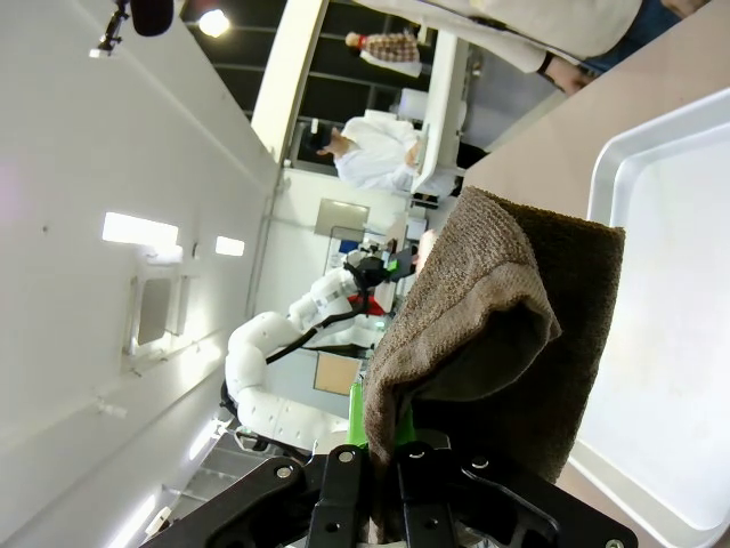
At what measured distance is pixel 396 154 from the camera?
7.761 feet

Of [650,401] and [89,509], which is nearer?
[650,401]

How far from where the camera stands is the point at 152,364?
3.09m

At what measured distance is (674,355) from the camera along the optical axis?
0.949 feet

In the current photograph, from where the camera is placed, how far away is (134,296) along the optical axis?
8.774 feet

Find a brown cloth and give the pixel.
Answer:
(491, 321)

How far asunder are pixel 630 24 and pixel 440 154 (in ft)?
4.82

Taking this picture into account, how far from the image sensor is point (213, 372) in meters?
4.66

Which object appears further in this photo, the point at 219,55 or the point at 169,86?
the point at 219,55

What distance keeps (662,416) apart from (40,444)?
2563 mm

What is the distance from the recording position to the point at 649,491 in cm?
26.7

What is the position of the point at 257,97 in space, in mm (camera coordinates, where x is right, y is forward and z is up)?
(-1638, 5774, 2804)

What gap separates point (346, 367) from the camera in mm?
3199

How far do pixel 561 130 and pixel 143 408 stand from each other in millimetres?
3432

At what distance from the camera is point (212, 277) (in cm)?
432.1

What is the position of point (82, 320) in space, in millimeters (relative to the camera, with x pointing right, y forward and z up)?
(-1675, 2073, -224)

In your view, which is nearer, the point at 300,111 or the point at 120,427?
the point at 120,427

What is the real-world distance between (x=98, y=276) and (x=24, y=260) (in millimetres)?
708
